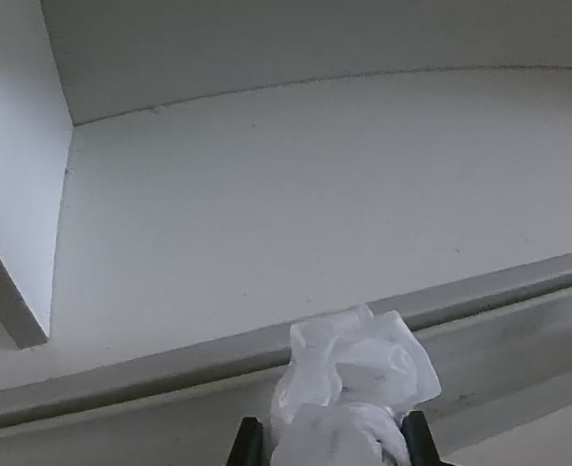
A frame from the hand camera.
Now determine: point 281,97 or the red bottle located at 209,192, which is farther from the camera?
I can't see the red bottle here.
Of the crumpled white tissue wad located at 343,431 and point 165,119, which sits deeper in the scene?
Point 165,119.
Distance between point 384,463 and point 329,109 please
177 mm.
